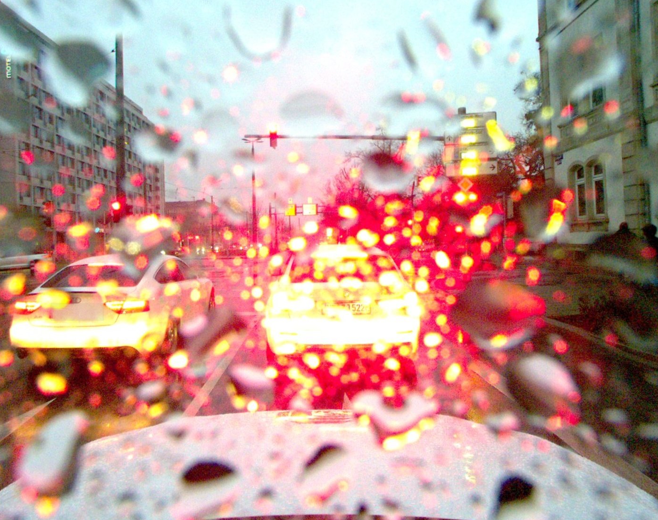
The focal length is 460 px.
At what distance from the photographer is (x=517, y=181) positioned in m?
16.1

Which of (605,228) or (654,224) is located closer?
(654,224)

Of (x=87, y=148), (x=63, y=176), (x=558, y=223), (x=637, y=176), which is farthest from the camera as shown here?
(x=87, y=148)

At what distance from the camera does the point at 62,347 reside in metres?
4.95

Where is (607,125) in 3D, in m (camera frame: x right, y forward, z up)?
(8.78, 14.78, 4.25)

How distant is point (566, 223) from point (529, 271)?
3121 mm

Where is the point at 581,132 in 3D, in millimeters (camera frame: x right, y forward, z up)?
(8720, 16171, 4414)

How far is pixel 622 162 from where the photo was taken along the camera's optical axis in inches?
563

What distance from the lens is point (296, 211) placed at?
69.0 m

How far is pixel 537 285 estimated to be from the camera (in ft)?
44.9

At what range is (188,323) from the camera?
6.08 metres

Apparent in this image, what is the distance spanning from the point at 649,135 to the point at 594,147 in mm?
2286

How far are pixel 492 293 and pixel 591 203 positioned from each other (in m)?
6.86

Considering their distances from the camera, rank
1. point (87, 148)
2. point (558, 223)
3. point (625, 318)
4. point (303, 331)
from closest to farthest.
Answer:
point (303, 331) → point (625, 318) → point (558, 223) → point (87, 148)

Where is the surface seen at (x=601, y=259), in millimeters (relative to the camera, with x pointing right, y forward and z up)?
(9058, 15846, 38)

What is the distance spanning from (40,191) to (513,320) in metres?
70.9

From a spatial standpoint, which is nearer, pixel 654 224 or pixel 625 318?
pixel 625 318

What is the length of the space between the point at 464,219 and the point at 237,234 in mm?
40525

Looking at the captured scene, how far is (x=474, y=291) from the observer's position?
42.4 ft

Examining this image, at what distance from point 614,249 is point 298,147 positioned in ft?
186

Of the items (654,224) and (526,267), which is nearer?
(654,224)

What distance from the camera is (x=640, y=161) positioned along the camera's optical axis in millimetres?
13526

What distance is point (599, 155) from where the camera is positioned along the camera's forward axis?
15.4 m
